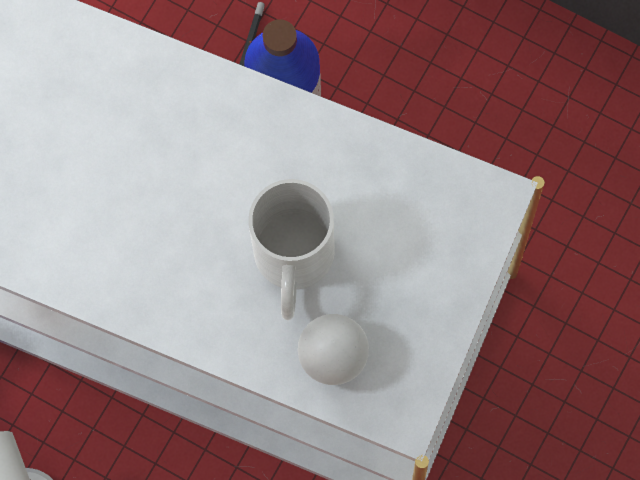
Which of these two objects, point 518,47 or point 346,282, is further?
point 518,47

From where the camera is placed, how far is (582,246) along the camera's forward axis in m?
1.967

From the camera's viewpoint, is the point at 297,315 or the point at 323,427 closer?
the point at 297,315

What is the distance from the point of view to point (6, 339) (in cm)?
193.7

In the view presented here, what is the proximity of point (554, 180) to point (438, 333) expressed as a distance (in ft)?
1.264

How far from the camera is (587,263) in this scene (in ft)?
6.439

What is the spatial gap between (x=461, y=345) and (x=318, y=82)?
13.77 inches

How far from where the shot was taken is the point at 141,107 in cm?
170.9

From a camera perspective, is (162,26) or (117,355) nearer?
(117,355)

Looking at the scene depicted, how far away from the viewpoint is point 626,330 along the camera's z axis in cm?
194.4

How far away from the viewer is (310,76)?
6.070ft

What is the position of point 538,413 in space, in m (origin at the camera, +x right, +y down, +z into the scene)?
(0.206, 0.164, 1.923)

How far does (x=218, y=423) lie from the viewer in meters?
1.912

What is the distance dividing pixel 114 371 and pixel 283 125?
355 millimetres

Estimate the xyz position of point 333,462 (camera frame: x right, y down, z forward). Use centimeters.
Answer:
(1.3, 20.8, 190.0)

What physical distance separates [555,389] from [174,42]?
507 millimetres

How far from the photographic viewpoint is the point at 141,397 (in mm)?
1920
